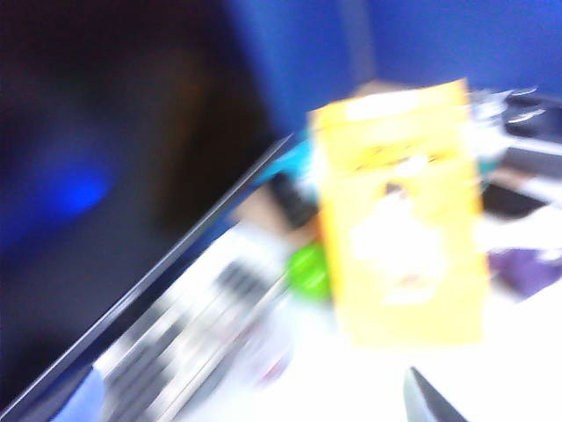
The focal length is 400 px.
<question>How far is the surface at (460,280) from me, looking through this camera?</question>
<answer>Depth: 0.417 meters.</answer>
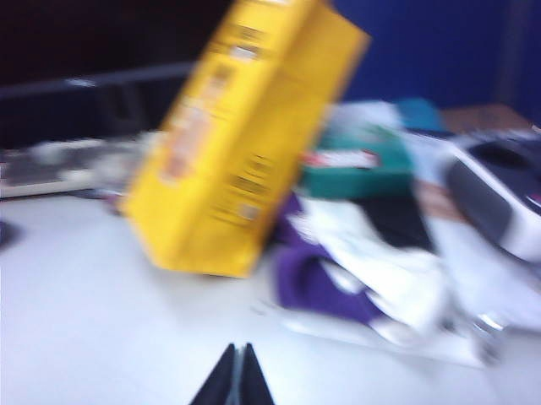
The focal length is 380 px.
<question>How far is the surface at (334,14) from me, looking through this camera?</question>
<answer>Depth: 0.353 meters.</answer>
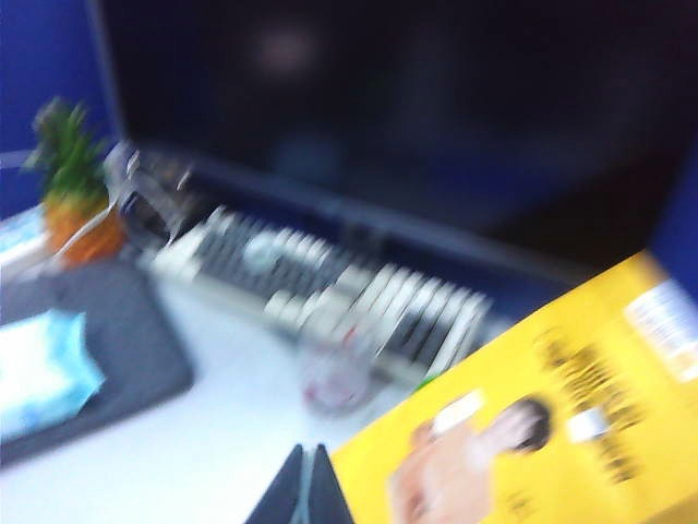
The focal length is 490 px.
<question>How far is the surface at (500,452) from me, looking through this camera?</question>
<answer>Depth: 0.310 meters.</answer>
